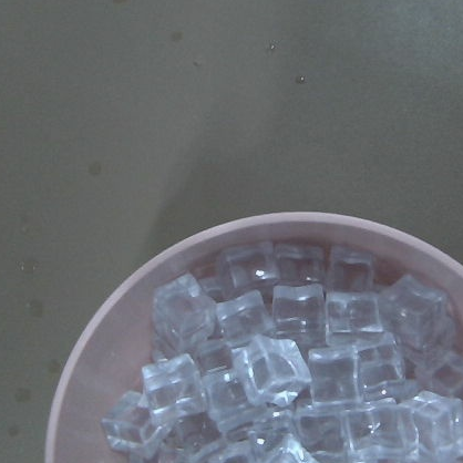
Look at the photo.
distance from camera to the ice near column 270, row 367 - 22.6 centimeters
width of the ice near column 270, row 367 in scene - 2.8 centimeters
